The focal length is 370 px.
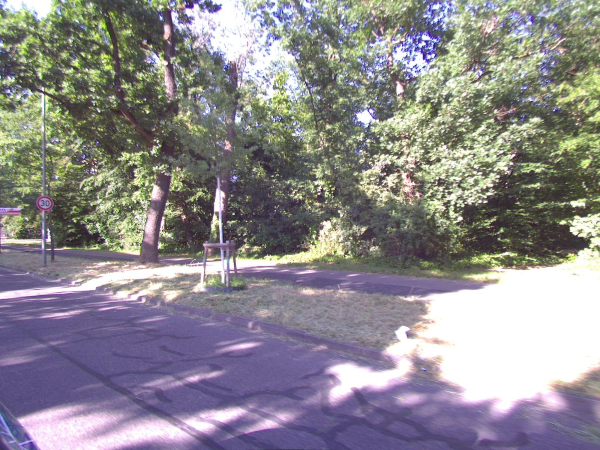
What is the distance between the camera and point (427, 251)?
1305 centimetres

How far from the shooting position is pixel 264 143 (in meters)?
8.28

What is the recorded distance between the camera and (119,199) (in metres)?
25.4

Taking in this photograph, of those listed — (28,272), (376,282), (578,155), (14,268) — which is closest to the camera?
(376,282)

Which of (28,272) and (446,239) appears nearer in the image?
(446,239)

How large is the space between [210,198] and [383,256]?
11.9m

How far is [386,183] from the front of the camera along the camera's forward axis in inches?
622

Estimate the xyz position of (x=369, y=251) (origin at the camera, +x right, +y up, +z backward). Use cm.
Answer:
(294, -109, -1588)

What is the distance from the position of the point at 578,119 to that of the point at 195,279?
13.3 metres

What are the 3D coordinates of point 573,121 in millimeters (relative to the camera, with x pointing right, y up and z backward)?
(10352, 3793, -14353)

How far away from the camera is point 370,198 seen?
15378mm

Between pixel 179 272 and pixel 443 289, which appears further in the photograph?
pixel 179 272

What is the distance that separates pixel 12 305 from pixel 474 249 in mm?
18351

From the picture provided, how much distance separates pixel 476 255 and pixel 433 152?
18.8 ft

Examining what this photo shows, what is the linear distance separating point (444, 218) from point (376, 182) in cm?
344

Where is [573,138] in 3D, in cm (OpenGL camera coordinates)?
(817, 251, -1132)

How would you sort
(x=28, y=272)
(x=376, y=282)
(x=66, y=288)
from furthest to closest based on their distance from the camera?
(x=28, y=272)
(x=66, y=288)
(x=376, y=282)

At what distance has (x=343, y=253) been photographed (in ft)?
55.0

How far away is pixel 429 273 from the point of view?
11.3 meters

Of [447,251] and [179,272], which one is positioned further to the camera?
[447,251]

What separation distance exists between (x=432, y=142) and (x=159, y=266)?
35.4 ft

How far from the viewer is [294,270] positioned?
1286 cm

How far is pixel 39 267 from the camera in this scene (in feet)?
50.9
